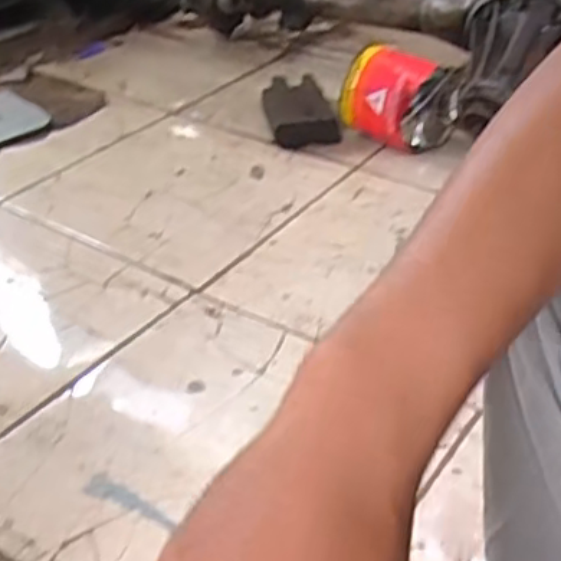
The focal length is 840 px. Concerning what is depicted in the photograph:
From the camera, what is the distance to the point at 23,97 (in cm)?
157.0

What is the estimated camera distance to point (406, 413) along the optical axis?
28.1 cm

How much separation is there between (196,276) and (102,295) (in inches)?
4.95

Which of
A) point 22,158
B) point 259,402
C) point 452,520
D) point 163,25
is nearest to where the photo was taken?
point 452,520

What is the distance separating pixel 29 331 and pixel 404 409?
0.831 meters

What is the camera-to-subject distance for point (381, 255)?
1.186 metres

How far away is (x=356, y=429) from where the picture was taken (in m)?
0.279

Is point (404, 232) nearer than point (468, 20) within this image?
Yes

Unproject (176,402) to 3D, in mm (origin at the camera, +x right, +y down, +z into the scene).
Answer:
(-115, 134, 944)

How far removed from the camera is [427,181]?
1.347 m

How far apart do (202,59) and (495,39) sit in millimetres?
681

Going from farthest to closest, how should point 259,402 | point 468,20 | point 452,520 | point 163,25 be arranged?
point 163,25 > point 468,20 > point 259,402 > point 452,520

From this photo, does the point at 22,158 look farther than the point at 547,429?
Yes

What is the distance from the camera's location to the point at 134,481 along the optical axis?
84.9 cm

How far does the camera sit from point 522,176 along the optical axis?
30.5cm

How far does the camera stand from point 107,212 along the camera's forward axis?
1.269 meters

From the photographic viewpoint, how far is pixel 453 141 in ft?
4.762

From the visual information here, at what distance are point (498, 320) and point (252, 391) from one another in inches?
26.93

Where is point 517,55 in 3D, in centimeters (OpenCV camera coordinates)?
(40.9, -38.9, 140.7)

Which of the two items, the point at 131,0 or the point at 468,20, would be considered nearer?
the point at 468,20

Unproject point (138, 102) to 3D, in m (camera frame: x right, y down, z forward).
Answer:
(-0.273, -0.343, 1.598)

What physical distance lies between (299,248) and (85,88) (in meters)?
0.666

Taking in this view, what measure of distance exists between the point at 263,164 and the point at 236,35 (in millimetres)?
547
